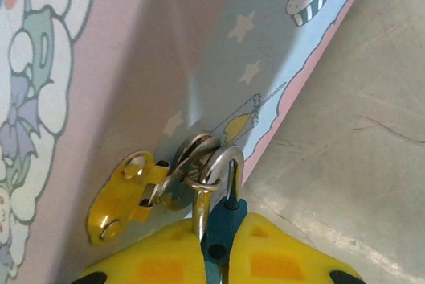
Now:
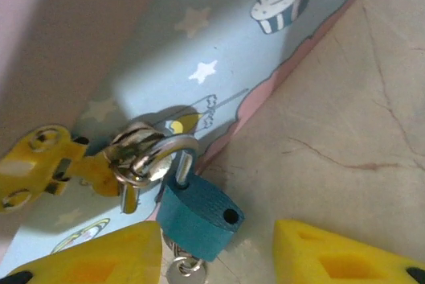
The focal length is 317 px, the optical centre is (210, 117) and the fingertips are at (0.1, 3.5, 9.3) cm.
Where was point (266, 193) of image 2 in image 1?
[336, 164]
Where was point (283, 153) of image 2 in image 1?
[353, 129]
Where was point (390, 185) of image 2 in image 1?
out of view
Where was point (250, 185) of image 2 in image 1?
[319, 157]
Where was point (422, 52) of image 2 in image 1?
out of view
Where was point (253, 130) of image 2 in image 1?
[320, 109]
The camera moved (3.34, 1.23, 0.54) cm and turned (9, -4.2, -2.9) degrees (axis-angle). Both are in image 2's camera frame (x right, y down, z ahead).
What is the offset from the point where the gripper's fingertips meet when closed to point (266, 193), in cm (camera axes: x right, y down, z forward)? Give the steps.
In image 1: (336, 164)
Lens distortion: small
Without the rotation = (336, 164) rotated by (-9, 4.2, 2.9) degrees = (365, 227)
Shift in x = 365 - 266 = 99 px
Pixels from centre = 365 - 210 = 155 px
Depth = (focal length · move right - pixels from centre · move ahead) / shift = (317 · 3.34 - 155 · 0.54) / 99 = (1058.78 - 83.7) / 99 = 975.08 / 99 = 9.8 cm
Right of the camera = (x - centre x) · depth / focal length = (266 - 210) · 9.8 / 317 = 1.7 cm
Down from the camera = (y - centre y) · depth / focal length = (193 - 117) · 9.8 / 317 = 2.3 cm
From the fingertips = (right, down, depth) - fingertips = (1.7, 2.3, 9.8) - (0.1, 3.5, 9.3) = (1.6, -1.2, 0.5) cm
Is that point where the fingertips would close? maybe
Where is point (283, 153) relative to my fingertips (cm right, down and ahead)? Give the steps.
In image 1: (353, 129)
Lens distortion: small
Without the rotation = (353, 129) rotated by (-9, 4.2, 2.9) degrees = (383, 189)
Shift in x = 383 - 283 = 100 px
Pixels from centre = 383 - 210 = 173 px
Depth = (focal length · move right - pixels from centre · move ahead) / shift = (317 · 3.34 - 173 · 0.54) / 100 = (1058.78 - 93.42) / 100 = 965.36 / 100 = 9.7 cm
Right of the camera = (x - centre x) · depth / focal length = (283 - 210) · 9.7 / 317 = 2.2 cm
Down from the camera = (y - centre y) · depth / focal length = (153 - 117) · 9.7 / 317 = 1.1 cm
From the fingertips = (right, down, depth) - fingertips = (2.2, 1.1, 9.7) - (0.1, 3.5, 9.3) = (2.1, -2.4, 0.4) cm
Is that point where the fingertips would close? no
